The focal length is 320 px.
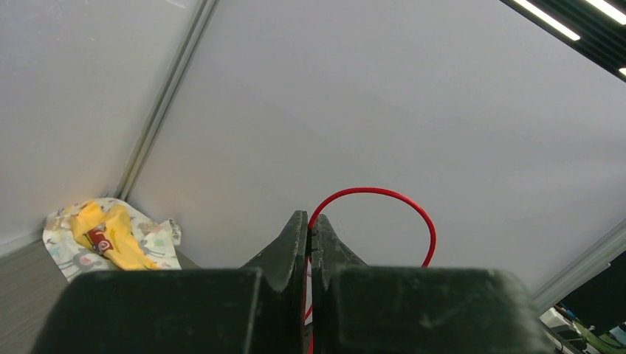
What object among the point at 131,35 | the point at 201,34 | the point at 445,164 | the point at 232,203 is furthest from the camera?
the point at 232,203

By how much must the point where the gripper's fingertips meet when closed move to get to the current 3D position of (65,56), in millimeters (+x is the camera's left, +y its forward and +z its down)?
(415, 382, -225)

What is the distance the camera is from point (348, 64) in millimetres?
713

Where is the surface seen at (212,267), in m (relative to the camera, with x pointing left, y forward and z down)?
(0.291, 0.928, 0.258)

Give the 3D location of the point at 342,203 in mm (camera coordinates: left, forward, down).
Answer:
(-75, 794, 62)

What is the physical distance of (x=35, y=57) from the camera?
0.491m

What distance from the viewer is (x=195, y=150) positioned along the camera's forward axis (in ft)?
2.800

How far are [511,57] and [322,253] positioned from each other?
72.8cm

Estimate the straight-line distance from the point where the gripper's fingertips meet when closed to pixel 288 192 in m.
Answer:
0.673

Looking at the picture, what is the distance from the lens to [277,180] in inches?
32.20

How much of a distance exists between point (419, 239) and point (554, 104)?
1.311 feet

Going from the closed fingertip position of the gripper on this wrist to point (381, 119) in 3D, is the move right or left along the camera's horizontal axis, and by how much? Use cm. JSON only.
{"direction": "right", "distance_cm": 15.8}

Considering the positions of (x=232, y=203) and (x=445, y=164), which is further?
(x=232, y=203)

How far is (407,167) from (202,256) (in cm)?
62.7

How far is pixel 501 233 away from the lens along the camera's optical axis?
0.721 meters

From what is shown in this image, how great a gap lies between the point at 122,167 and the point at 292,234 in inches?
36.20

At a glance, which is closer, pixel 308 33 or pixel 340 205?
pixel 308 33

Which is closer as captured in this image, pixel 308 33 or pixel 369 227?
pixel 308 33

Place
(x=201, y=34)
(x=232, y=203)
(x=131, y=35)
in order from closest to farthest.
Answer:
(x=131, y=35) < (x=201, y=34) < (x=232, y=203)

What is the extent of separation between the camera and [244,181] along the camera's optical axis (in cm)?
84.0

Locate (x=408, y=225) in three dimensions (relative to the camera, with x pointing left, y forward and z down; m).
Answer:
(-0.231, 0.767, 0.112)

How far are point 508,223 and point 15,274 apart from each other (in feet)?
3.401

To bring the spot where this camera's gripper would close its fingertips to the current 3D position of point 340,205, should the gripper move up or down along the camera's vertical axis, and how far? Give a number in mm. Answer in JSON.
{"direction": "down", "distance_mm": 48}

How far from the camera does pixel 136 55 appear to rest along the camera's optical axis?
666mm

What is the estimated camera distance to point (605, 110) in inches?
24.62

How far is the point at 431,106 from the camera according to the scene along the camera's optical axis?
0.693m

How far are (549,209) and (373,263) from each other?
1.341ft
